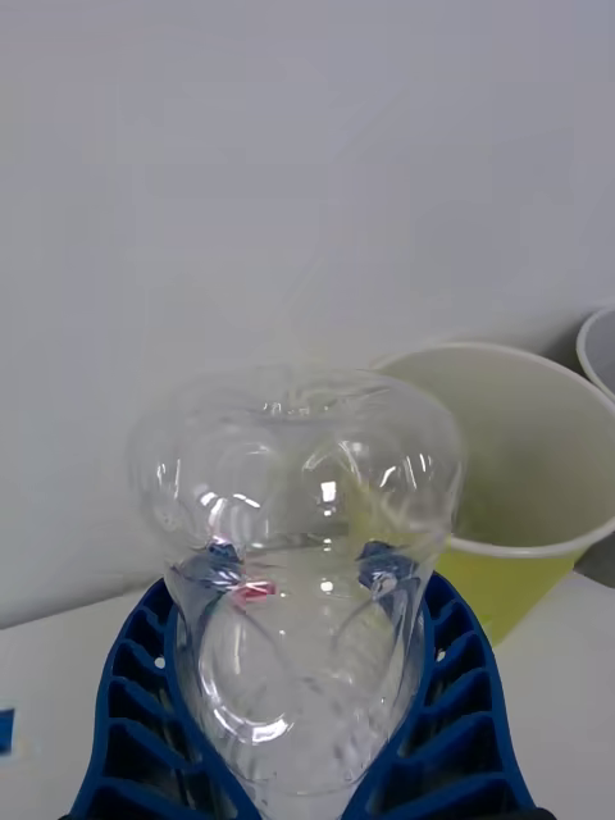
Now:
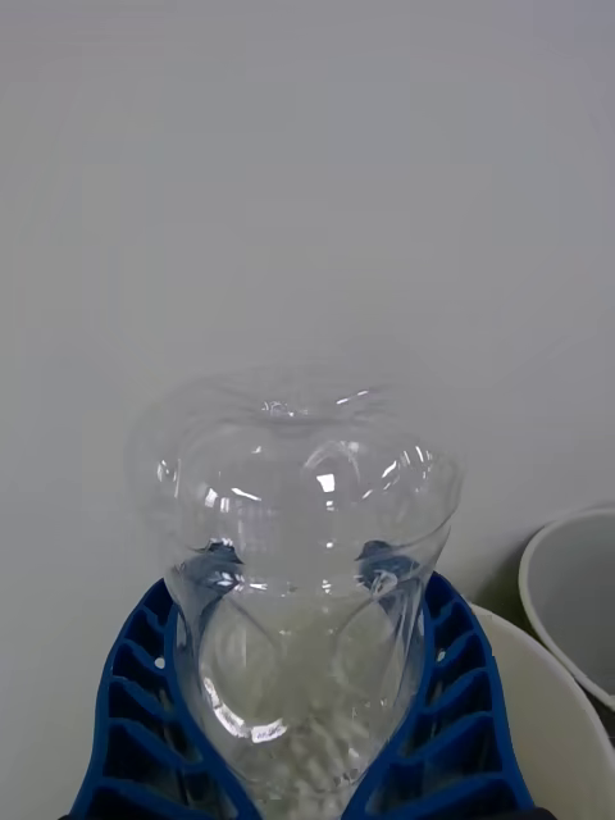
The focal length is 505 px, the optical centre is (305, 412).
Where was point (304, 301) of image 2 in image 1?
[459, 37]
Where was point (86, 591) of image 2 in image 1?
[235, 305]
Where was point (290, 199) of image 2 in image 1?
out of view
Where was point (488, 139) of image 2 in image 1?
out of view
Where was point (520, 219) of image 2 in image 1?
out of view
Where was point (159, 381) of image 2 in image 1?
[322, 106]
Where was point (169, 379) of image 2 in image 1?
[331, 106]
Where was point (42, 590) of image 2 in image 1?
[203, 298]
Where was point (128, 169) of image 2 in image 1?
out of view
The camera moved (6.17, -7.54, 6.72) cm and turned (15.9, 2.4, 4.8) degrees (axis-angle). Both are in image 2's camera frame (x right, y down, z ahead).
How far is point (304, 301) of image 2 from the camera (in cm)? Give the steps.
In image 1: (459, 37)
Lens distortion: small
Without the rotation = (459, 37) rotated by (-15.9, -2.4, -4.8) degrees = (394, 215)
Disparity in x = 394 - 304 = 90 px
Pixels from centre = 394 - 305 = 89 px
Depth = (focal length * move right - pixels from centre * move ahead) / disparity = (505 * 6.17 - 89 * 6.72) / 90 = (3115.85 - 598.08) / 90 = 2517.77 / 90 = 28.0 cm
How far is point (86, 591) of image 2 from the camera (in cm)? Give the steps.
In image 1: (235, 305)
Lens distortion: small
Without the rotation = (235, 305) rotated by (-15.9, -2.4, -4.8) degrees = (212, 453)
Disparity in y = 453 - 591 = -138 px
Pixels from centre = 453 - 412 = 41 px
Depth = (focal length * move down - pixels from centre * move ahead) / disparity = (505 * (-7.54) - 41 * 6.72) / (-138) = (-3807.7 - 275.52) / (-138) = -4083.22 / (-138) = 29.6 cm
